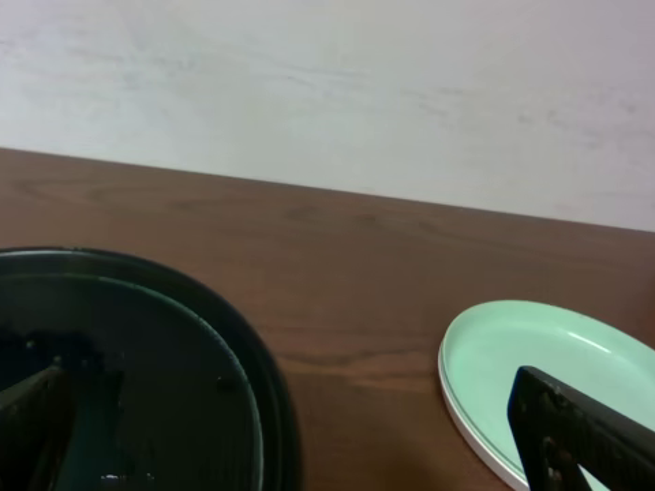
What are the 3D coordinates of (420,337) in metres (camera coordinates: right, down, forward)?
(0.078, 0.078, 0.383)

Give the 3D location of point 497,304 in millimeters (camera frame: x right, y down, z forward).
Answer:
(141, 50, 386)

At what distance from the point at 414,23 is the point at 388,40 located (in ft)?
0.109

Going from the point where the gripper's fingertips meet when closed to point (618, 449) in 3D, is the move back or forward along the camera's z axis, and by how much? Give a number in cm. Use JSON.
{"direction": "back", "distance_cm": 2.5}

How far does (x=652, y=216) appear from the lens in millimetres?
663

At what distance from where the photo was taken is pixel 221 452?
25.5 cm

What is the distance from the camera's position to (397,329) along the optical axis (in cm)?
38.7

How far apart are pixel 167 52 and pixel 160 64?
17 millimetres

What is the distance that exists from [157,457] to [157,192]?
36.2 cm

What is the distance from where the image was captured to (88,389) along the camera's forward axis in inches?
10.76

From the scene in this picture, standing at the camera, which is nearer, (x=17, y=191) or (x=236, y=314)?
(x=236, y=314)

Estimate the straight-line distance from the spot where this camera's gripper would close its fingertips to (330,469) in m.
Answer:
0.196

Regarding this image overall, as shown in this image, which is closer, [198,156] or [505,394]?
[505,394]

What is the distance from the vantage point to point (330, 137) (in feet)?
1.921

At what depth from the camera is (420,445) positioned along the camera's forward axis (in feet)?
0.953

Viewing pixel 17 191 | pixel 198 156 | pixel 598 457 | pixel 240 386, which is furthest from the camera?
pixel 198 156

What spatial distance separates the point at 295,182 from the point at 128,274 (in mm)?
302

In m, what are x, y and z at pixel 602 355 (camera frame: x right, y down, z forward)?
(0.220, 0.088, 0.378)

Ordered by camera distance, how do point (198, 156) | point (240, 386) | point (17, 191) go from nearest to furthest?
point (240, 386) < point (17, 191) < point (198, 156)

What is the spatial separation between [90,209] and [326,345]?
0.312 m

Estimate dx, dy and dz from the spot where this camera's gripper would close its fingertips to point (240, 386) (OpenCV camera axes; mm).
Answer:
(-50, 62, 203)

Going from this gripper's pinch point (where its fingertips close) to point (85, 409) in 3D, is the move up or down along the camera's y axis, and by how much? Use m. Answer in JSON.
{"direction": "down", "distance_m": 0.068}

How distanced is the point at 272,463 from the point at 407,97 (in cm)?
46.1

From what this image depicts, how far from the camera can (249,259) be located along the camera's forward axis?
0.440 meters

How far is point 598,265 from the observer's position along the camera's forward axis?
55.7cm

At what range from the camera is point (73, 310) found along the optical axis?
1.078ft

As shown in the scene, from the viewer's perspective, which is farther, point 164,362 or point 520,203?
point 520,203
